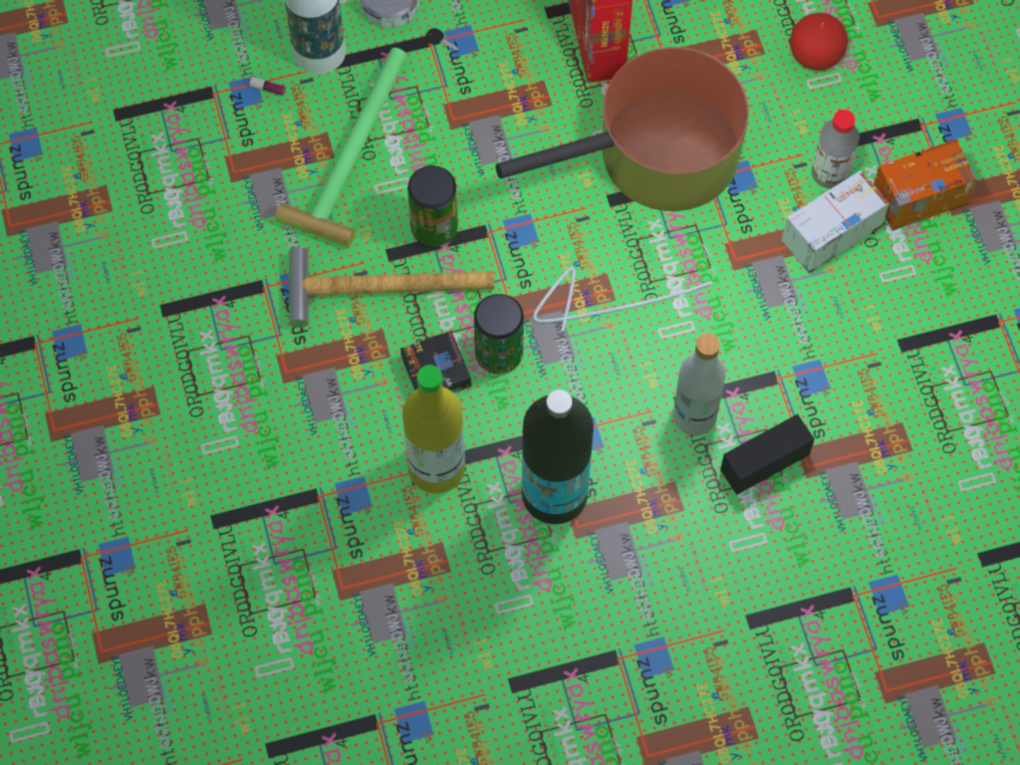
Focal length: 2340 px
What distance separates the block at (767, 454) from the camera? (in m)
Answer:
3.06 m.
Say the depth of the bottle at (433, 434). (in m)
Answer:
2.92 m.
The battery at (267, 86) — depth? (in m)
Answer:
3.33 m.
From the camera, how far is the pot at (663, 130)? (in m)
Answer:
3.32 m.
